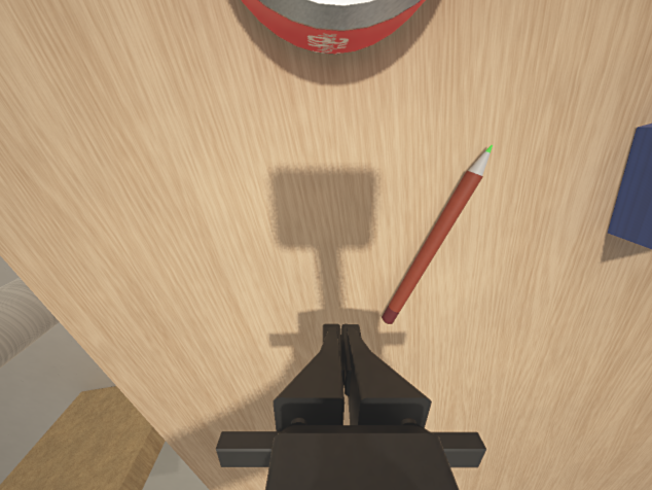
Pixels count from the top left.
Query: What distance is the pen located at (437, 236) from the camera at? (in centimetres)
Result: 12.8 cm
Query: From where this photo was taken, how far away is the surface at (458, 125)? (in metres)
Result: 0.111 m
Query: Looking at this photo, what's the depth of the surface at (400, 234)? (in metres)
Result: 0.134 m
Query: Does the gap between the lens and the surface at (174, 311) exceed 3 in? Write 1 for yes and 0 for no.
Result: 1
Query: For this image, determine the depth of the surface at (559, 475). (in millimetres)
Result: 275 mm
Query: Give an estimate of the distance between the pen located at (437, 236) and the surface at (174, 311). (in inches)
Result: 6.3 in
